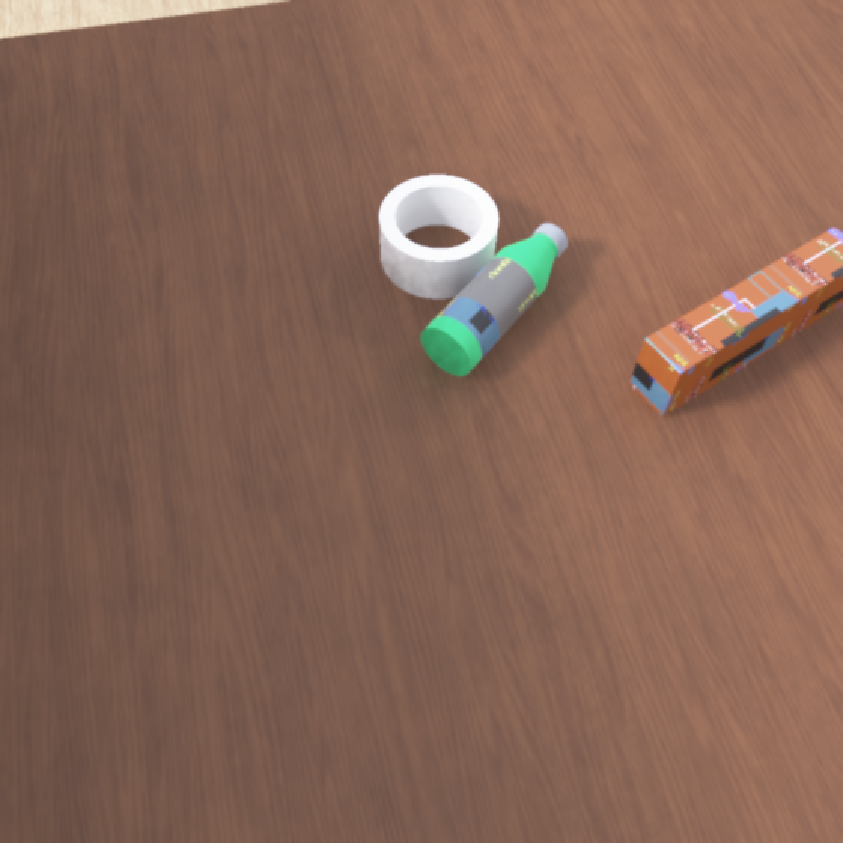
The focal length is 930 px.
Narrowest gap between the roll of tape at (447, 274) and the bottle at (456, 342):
0.5 cm
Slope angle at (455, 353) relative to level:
89 degrees
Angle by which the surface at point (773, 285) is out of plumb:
90 degrees
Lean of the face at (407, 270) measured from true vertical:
0 degrees
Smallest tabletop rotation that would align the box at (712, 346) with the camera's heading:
54 degrees
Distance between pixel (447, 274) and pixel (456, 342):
8.6 cm
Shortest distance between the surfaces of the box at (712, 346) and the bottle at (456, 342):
10.3 cm
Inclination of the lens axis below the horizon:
57 degrees
